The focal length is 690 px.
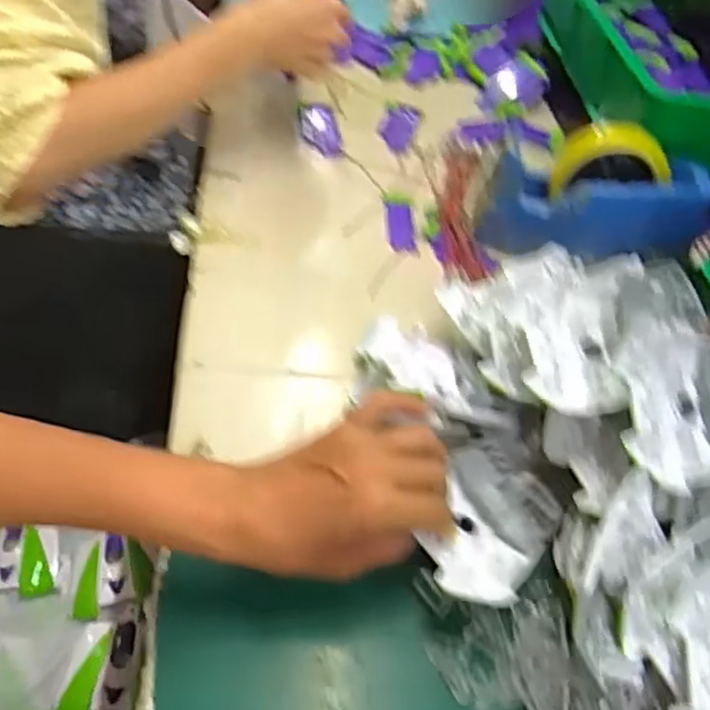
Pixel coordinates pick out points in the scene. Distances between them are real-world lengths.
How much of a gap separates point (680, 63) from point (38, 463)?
768 mm

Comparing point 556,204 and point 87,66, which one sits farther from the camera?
point 556,204

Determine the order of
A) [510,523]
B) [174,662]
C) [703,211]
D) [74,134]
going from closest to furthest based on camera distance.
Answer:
[174,662] → [510,523] → [74,134] → [703,211]

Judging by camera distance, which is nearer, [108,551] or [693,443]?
[693,443]

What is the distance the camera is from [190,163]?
3.203 feet

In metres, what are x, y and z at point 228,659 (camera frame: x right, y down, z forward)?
(-0.070, 0.170, 0.380)

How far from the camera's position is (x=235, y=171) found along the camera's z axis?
686 millimetres

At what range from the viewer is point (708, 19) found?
2.647 ft

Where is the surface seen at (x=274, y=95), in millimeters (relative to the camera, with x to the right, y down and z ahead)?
(-87, -284, 775)

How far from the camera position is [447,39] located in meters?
0.92

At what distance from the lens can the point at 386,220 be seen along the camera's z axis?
2.189 feet

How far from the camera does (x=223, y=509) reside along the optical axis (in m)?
0.35

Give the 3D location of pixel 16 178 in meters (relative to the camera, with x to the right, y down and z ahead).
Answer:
(-0.244, -0.127, 0.514)

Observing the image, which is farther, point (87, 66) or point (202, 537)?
point (87, 66)

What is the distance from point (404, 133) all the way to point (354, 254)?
0.21 m

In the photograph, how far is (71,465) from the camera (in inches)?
13.53

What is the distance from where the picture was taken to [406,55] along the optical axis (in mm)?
886

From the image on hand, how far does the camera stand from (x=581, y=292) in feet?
1.55

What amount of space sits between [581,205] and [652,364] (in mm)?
245

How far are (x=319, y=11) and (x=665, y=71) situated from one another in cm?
37.7

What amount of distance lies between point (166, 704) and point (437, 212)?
47.9 centimetres

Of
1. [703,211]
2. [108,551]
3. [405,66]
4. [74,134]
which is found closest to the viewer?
[74,134]

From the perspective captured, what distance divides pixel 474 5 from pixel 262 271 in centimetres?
64.8
